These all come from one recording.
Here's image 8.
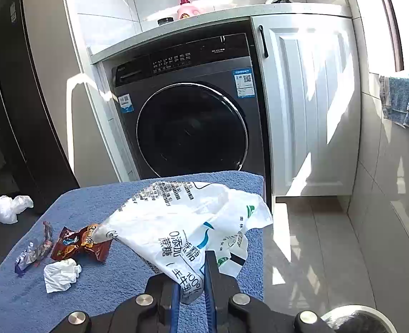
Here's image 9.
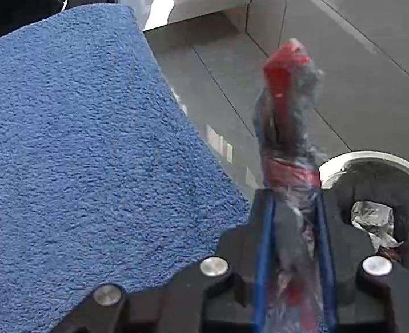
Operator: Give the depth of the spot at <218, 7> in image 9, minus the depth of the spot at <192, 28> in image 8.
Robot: 237 mm
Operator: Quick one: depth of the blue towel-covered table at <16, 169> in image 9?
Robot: ~267 mm
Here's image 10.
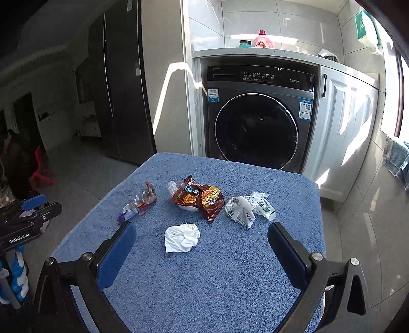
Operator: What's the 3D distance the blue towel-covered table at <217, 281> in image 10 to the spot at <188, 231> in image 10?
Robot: ~108 mm
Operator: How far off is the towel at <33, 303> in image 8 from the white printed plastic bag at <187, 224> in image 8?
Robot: ~371 mm
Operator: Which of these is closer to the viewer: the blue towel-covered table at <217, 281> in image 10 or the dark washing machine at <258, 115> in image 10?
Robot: the blue towel-covered table
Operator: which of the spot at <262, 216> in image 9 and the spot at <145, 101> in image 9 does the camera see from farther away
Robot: the spot at <145, 101> in image 9
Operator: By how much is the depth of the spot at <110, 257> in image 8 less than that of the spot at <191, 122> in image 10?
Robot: 587 mm
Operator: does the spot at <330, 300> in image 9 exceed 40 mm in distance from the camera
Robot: yes
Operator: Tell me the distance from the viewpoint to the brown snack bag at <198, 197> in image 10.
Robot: ~350 mm
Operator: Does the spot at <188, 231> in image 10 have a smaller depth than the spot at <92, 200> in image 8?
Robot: yes
